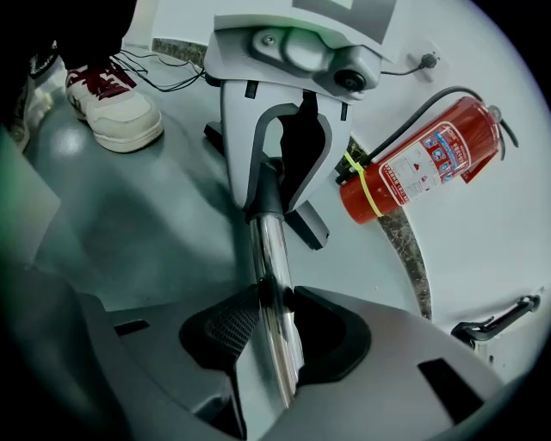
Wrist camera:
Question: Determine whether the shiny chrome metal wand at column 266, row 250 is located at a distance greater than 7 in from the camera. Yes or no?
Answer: no

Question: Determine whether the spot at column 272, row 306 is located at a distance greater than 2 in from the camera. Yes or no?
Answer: yes

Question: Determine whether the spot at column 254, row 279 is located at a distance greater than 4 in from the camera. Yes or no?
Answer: yes

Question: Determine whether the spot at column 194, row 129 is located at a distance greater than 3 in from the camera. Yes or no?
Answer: yes

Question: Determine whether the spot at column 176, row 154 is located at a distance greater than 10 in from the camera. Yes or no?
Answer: no

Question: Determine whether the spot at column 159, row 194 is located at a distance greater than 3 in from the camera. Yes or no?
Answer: yes

